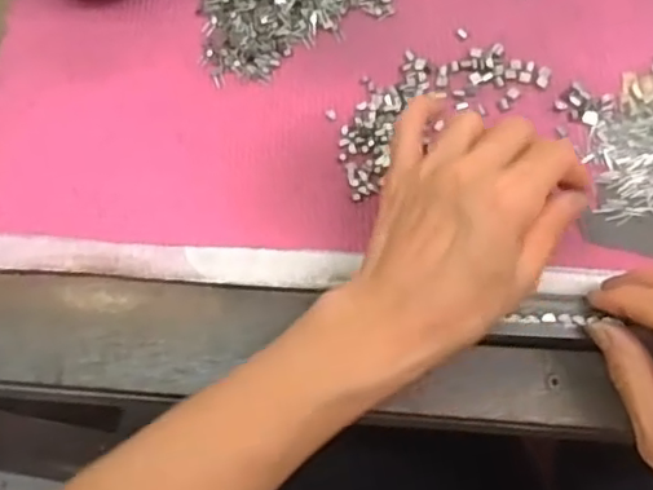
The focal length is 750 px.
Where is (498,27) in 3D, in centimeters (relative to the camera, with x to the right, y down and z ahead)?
(10.2, -12.8, 43.0)

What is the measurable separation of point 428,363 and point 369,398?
1.15 inches

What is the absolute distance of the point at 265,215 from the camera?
40.6 cm

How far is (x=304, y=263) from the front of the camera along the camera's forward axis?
392 millimetres

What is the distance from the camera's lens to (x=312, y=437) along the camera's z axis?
0.311m

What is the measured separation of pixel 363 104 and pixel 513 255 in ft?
0.466

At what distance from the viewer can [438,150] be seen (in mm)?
347

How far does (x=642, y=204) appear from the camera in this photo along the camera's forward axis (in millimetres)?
396

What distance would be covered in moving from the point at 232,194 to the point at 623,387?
0.219 meters

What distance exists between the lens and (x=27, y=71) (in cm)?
43.8

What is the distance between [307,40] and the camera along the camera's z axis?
0.431 m

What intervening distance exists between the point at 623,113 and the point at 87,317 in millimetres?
314

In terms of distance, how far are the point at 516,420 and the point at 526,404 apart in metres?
0.010

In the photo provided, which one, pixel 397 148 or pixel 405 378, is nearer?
pixel 405 378

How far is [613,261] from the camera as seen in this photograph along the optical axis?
0.383 meters

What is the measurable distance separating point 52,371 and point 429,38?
10.95 inches

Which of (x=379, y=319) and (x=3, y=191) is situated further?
(x=3, y=191)

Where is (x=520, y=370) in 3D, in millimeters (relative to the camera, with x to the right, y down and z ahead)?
(101, 64, 389)

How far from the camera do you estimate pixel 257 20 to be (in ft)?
1.415

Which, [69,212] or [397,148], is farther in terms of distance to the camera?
[69,212]

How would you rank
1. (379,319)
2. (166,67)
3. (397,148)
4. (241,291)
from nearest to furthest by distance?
(379,319) < (397,148) < (241,291) < (166,67)

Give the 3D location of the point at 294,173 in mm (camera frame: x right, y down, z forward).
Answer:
(-18, -40, 413)

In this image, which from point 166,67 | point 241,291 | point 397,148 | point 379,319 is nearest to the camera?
point 379,319
